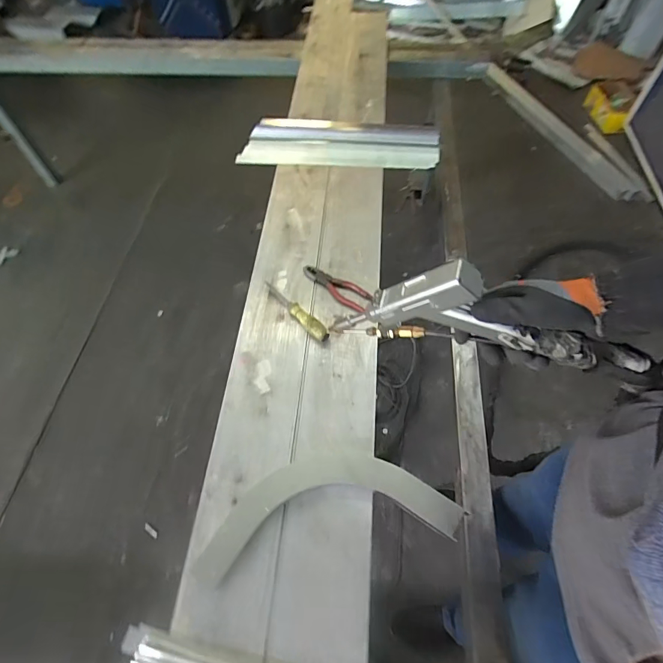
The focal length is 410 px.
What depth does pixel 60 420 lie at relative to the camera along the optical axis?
1.40 metres

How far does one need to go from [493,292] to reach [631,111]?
225.6 cm

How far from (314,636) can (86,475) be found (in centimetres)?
106.6

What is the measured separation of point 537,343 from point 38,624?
1.48 meters

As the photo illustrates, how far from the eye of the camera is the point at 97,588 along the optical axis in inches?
47.15

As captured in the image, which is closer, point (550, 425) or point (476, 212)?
point (550, 425)

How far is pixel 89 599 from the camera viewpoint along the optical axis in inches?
46.46

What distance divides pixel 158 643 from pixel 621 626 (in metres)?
0.60

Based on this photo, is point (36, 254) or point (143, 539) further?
point (36, 254)

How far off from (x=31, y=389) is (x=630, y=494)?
64.12 inches

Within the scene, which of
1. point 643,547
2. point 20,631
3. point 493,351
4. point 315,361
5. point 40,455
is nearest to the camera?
point 643,547

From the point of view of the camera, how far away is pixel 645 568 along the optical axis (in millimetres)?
103

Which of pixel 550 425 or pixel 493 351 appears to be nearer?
pixel 493 351

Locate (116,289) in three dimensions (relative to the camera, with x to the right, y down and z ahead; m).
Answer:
(-0.868, -0.171, 1.655)

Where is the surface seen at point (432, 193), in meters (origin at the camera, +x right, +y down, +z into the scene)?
(0.424, -0.583, 1.731)

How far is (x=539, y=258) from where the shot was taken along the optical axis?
1.76 m

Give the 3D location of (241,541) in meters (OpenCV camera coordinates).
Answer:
(-0.143, 0.333, 0.649)

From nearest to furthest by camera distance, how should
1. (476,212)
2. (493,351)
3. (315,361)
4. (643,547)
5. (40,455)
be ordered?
(643,547)
(493,351)
(315,361)
(40,455)
(476,212)

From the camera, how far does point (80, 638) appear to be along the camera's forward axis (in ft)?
3.68

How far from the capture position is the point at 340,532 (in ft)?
2.23

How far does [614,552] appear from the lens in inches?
15.97

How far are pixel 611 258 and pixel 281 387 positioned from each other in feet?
5.30

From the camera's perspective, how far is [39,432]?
1364 millimetres
